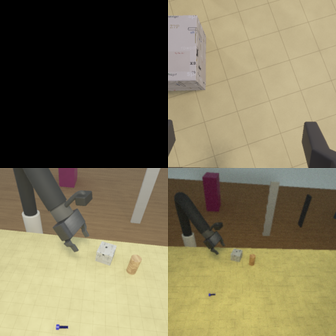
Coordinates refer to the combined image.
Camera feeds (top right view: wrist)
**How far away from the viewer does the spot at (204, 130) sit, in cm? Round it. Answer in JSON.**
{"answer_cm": 26}

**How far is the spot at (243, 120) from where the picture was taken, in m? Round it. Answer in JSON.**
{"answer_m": 0.26}

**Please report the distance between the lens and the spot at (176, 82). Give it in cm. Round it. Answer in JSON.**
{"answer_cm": 23}

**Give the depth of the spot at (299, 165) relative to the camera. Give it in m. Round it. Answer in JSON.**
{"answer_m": 0.26}

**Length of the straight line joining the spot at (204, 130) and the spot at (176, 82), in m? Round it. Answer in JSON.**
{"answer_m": 0.07}

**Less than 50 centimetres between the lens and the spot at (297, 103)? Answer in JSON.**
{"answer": true}

